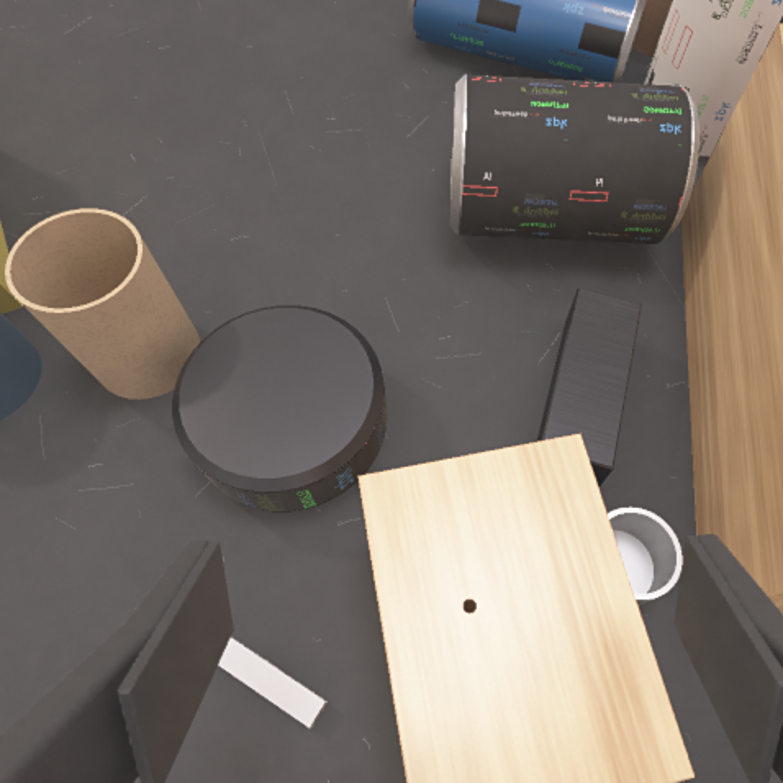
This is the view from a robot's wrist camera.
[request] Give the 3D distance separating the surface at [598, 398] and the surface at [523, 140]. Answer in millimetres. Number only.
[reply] 118
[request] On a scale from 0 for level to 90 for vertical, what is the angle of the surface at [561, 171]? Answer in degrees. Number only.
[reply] 53
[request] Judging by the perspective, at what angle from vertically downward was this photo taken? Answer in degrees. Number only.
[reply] 27
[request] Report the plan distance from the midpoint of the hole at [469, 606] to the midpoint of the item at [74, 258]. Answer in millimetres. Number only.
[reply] 191
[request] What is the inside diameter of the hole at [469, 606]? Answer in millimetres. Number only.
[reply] 4
